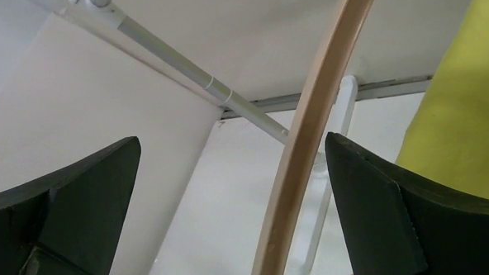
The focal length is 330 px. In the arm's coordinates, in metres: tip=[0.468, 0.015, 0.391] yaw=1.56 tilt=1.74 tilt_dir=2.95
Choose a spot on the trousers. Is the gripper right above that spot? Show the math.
Trousers: pixel (473, 113)
Spot straight below the gripper: below the picture
Gap right in the picture ≈ 0.085 m
Gap up in the picture ≈ 0.030 m
Picture right, in the arm's axes = (cos(yaw), sin(yaw)) = (cos(1.56), sin(1.56)) = (0.011, 1.000)
Picture up, in the arm's axes = (-sin(yaw), cos(yaw)) = (-1.000, 0.011)
Move = gap right · picture right + gap up · picture up = 0.085 · (0.011, 1.000) + 0.030 · (-1.000, 0.011) = (-0.029, 0.085) m
New position = tip + move = (0.468, 0.015) + (-0.029, 0.085) = (0.439, 0.100) m
Distance to move = √((-0.029)² + 0.085²) = 0.090 m
Lined up (within 0.02 m)? 0.090 ≥ 0.02, so no
